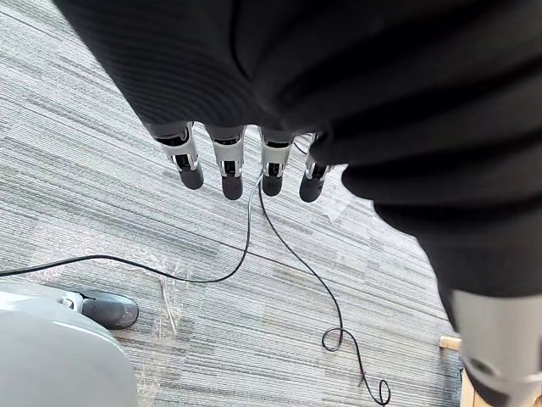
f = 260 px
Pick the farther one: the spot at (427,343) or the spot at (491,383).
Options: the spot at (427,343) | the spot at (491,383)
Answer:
the spot at (427,343)
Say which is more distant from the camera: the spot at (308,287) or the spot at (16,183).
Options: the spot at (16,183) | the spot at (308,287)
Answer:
the spot at (308,287)
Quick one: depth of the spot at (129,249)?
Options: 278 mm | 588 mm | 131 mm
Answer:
588 mm
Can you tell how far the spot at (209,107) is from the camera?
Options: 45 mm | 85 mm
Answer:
85 mm
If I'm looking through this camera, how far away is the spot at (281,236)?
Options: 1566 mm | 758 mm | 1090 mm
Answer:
758 mm
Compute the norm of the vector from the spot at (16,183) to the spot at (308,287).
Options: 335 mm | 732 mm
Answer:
732 mm
